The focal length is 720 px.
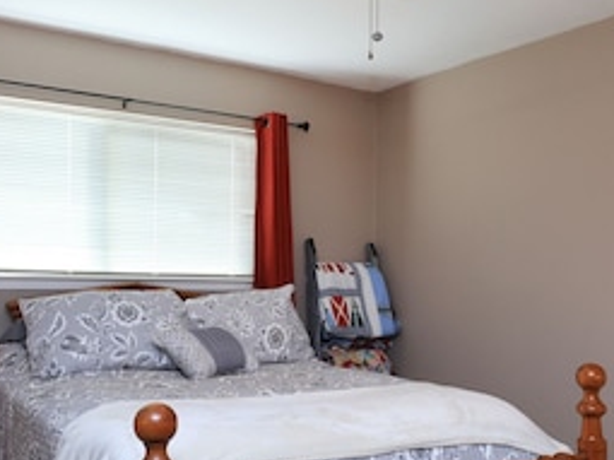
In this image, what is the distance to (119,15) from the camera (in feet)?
11.3

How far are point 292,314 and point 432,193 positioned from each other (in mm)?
1290

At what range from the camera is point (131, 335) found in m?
3.07

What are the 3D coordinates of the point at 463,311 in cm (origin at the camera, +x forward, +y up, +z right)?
(408, -48, 87)

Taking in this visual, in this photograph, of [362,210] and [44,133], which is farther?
[362,210]

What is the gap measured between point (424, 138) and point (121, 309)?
2186mm

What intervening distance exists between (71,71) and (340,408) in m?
2.41

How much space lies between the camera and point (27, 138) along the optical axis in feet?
11.7

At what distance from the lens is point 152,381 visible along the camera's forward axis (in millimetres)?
2772

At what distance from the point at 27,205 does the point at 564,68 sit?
272 cm

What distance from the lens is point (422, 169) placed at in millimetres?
4432

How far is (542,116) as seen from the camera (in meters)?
3.75

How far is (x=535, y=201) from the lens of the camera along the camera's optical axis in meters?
3.74

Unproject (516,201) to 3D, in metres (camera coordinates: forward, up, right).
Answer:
(3.84, 0.13, 1.08)

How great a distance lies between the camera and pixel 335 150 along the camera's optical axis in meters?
4.60

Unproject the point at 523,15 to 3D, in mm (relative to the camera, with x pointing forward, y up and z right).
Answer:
(3468, 968, 987)

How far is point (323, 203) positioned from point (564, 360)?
172 cm

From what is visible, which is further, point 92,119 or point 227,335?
point 92,119

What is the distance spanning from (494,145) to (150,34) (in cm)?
190

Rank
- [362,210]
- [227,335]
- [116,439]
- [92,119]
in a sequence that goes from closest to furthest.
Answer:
[116,439] → [227,335] → [92,119] → [362,210]

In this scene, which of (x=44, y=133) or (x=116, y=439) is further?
(x=44, y=133)

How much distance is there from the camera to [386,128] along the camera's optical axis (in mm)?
4737

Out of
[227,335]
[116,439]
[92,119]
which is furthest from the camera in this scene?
[92,119]
